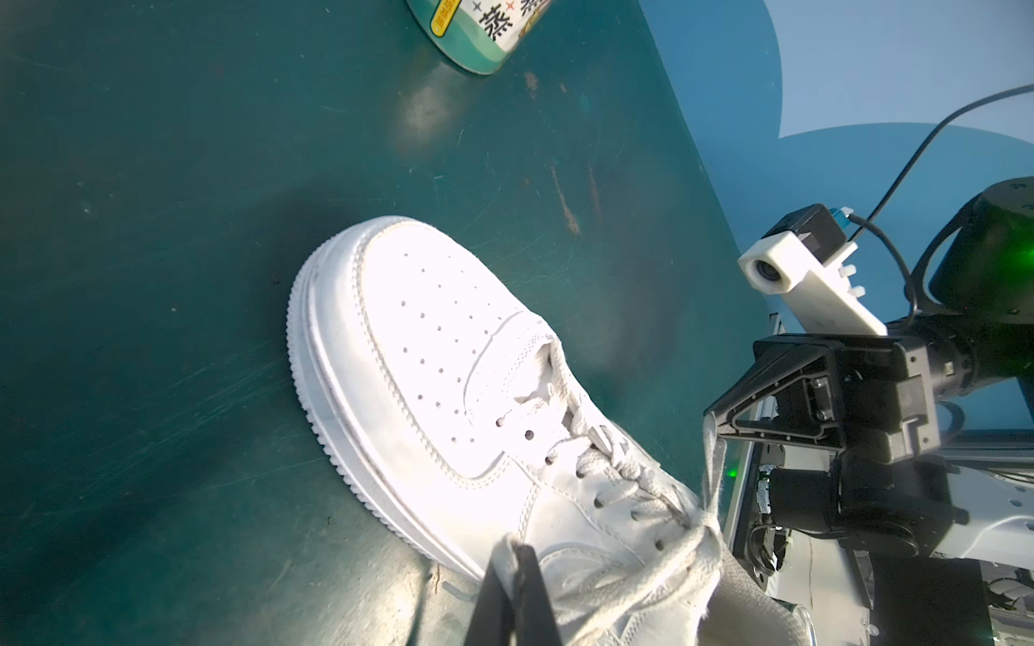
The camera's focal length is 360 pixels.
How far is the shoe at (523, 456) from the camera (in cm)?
13.8
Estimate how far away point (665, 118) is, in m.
0.41
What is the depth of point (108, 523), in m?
0.11
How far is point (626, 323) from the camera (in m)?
0.30
